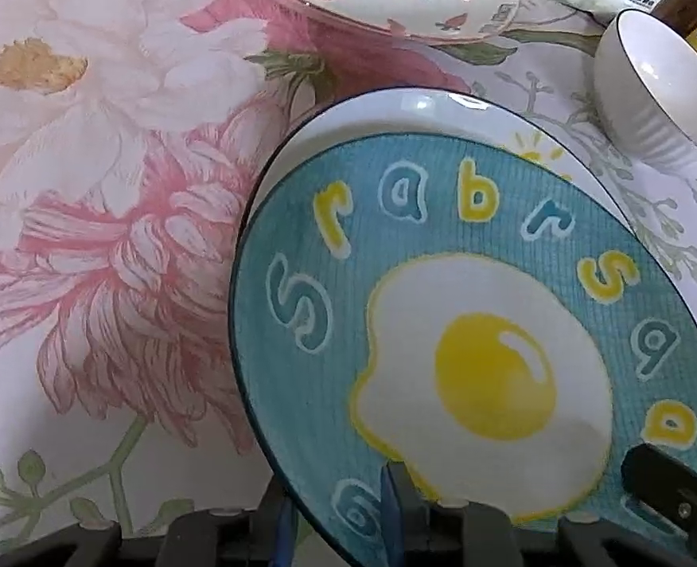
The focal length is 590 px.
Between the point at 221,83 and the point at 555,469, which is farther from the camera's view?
the point at 221,83

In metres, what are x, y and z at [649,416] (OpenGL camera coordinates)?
(0.120, -0.050, -0.211)

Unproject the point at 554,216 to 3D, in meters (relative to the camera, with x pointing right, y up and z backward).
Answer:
(0.091, 0.031, -0.252)

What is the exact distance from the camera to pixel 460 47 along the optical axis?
0.330 m

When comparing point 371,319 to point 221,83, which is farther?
point 221,83

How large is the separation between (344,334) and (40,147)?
146mm

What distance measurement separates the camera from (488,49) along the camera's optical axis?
34.0cm

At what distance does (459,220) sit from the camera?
0.242 m

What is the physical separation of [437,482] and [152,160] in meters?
0.167

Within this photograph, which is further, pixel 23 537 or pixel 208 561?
pixel 23 537

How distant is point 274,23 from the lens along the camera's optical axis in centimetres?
28.5

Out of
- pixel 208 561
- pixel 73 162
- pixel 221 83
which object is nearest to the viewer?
pixel 208 561

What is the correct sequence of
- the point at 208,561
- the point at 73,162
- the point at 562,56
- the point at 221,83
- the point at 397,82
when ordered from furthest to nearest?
the point at 562,56, the point at 397,82, the point at 221,83, the point at 73,162, the point at 208,561

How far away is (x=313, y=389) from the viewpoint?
18.0cm

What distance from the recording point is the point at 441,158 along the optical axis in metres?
0.241

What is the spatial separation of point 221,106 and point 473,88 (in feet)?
0.474

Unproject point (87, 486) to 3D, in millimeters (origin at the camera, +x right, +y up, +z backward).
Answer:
(-88, -67, -178)

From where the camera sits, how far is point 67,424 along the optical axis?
0.184m

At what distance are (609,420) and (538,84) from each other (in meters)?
0.220

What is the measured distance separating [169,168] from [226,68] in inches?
2.51

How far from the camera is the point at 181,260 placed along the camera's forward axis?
22.1cm

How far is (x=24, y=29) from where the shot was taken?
23.6 cm

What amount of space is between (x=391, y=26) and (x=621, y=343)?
202 mm
